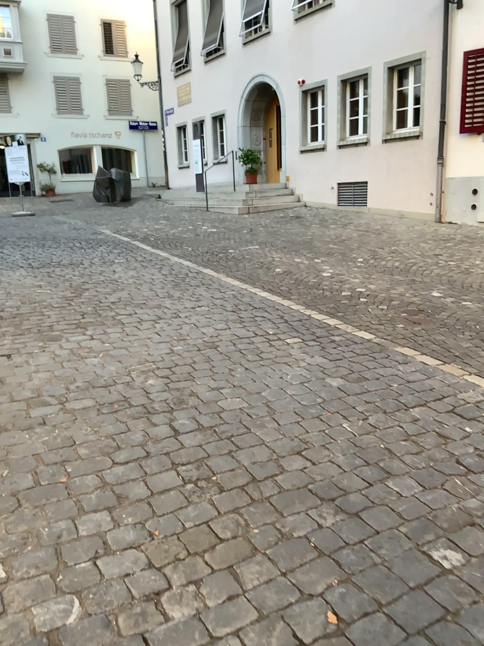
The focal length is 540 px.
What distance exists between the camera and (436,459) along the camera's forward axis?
2.61m

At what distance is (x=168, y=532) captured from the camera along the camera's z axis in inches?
78.7

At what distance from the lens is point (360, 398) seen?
3.25 meters

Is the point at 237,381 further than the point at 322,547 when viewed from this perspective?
Yes

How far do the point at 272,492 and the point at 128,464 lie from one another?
66cm

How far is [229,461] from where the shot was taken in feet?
8.15

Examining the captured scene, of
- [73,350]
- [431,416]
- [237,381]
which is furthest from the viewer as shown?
[73,350]

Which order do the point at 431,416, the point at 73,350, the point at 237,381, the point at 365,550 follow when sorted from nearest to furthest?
1. the point at 365,550
2. the point at 431,416
3. the point at 237,381
4. the point at 73,350

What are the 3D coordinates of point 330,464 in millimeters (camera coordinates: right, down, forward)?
(414, 688, 2506)

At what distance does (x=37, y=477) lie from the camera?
7.49 feet

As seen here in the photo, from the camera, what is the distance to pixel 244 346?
4.10 m

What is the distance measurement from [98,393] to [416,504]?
181cm

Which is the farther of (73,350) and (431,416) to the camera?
(73,350)

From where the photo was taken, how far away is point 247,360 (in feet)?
12.4

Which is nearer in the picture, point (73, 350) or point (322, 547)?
point (322, 547)

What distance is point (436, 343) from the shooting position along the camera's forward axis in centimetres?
427

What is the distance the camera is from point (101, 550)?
188cm

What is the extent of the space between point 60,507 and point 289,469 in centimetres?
99

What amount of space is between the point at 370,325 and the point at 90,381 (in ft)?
8.25

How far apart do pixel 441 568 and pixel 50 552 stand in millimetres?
1352

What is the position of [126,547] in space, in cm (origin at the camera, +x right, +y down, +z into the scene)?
(-41, 82, 191)

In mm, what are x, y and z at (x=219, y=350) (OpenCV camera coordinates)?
(-159, 256, 3967)

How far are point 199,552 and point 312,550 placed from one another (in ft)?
1.32
